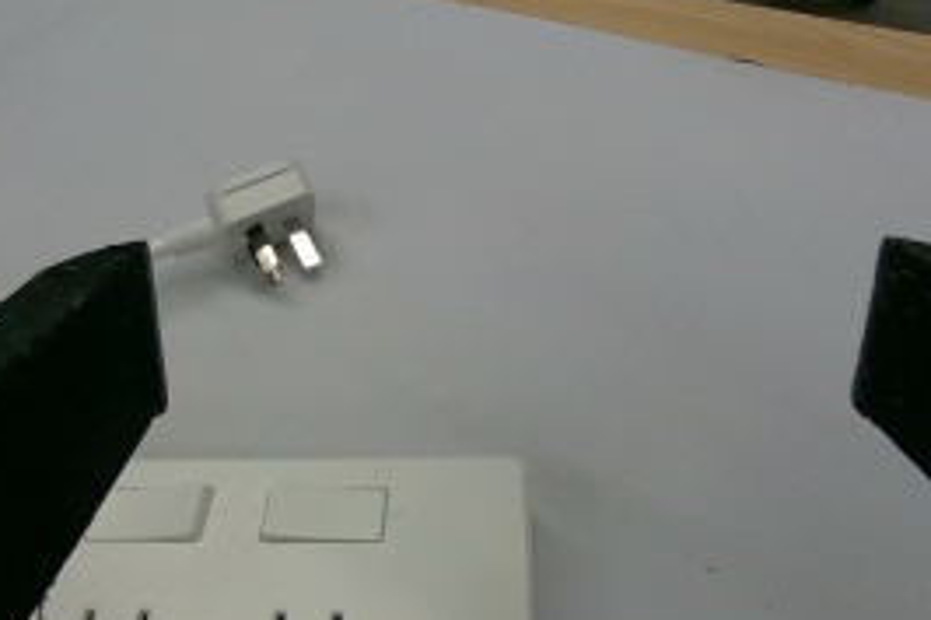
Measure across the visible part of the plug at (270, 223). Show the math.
Actual size ≈ 3.3 cm
Edge pixels: (224, 242), (312, 207)
Size in the image = √((312 - 224)² + (242 - 207)²) = 95 px
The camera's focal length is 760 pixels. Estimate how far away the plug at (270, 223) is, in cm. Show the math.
Distance from the camera = focal length · actual size / size in the image = 760 · 3.3 / 95 = 26.4 cm
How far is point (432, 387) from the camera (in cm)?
23.6
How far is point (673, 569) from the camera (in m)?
0.188
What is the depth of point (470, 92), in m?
0.359
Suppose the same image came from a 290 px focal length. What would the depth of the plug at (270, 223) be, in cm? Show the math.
Distance from the camera = focal length · actual size / size in the image = 290 · 3.3 / 95 = 10.1 cm
